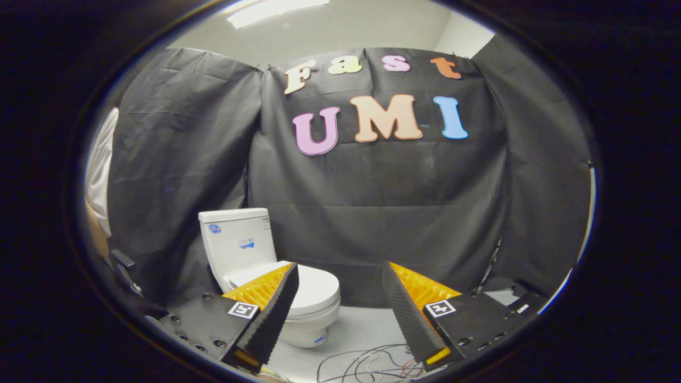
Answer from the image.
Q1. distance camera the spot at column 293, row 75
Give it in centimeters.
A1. About 89.3 centimeters

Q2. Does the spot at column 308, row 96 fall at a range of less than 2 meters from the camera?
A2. Yes

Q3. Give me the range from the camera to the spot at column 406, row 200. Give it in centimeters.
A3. About 81.7 centimeters

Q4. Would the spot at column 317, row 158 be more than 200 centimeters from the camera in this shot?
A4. No

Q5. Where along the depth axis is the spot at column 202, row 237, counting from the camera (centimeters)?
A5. About 55.7 centimeters

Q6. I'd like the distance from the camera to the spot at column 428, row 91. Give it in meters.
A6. About 0.708 meters

